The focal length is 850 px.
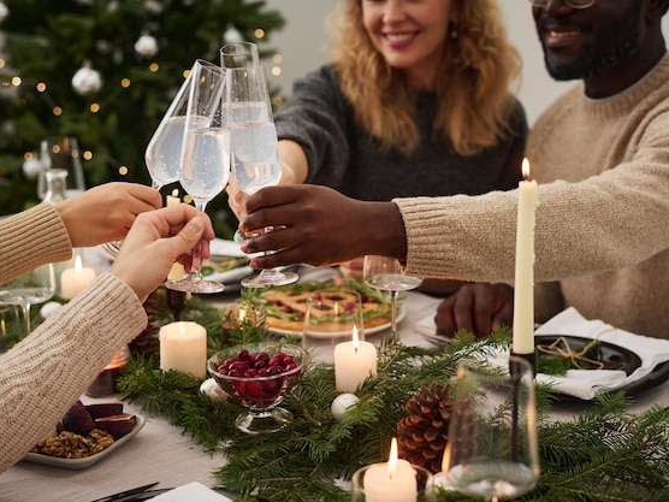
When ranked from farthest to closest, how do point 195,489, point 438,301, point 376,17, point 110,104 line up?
point 110,104 → point 376,17 → point 438,301 → point 195,489

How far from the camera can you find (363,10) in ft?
8.51

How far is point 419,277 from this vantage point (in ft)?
4.88

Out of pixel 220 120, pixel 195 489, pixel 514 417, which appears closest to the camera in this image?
pixel 514 417

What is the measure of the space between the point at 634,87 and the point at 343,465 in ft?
4.63

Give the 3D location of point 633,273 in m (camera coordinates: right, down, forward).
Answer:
(0.75, 0.06, 2.13)

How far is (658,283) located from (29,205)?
159 centimetres

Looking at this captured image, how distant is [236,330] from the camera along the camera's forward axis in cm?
158

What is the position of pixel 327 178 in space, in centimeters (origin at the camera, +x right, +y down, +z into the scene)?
(-2, -22, 264)

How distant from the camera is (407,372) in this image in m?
1.38

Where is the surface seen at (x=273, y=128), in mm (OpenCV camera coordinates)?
(-98, -198, 1371)

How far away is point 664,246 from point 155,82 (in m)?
2.45

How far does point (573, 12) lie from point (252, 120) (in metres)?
1.12

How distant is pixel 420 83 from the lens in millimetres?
2717

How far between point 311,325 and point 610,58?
1130mm

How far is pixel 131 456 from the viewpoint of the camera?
1.27 metres

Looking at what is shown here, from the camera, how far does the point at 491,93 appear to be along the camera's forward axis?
260 cm

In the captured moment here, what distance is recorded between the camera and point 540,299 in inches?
93.1

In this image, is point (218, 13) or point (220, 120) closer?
point (220, 120)

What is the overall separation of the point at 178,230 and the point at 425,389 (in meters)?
0.51

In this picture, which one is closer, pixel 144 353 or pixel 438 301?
pixel 144 353

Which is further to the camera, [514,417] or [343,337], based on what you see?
[343,337]

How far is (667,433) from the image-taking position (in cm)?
120
